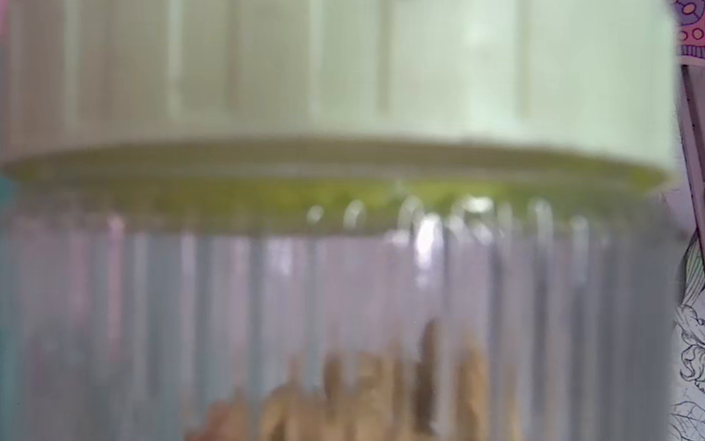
Prompt: depth from camera for the spot at pixel (675,422)
Roughly is fine.
Response: 15 inches

Prompt: Quick one: depth of the spot at pixel (677,372)? Roughly is fine.
Response: 16 inches

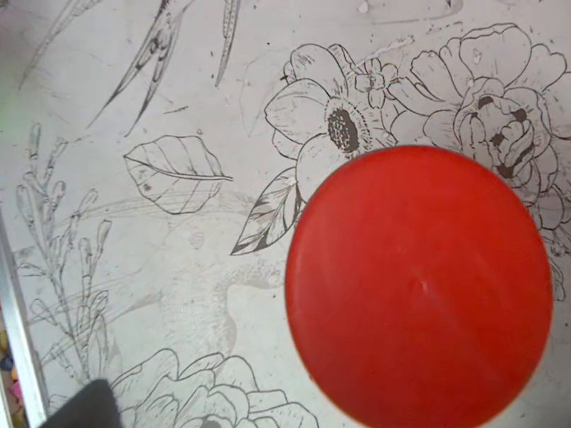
Prompt: depth from camera for the spot at pixel (93,369)
Roughly is fine.
Response: 11 inches

Prompt: Quick one: depth of the spot at pixel (23,60)? Roughly is fine.
Response: 11 inches

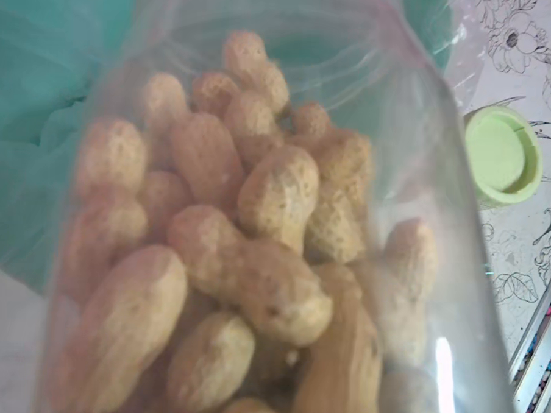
Prompt: depth from camera for the spot at pixel (501,282)
Roughly is fine.
Response: 19 inches

Prompt: Quick one: depth of the spot at pixel (486,292)? Roughly is fine.
Response: 18 inches

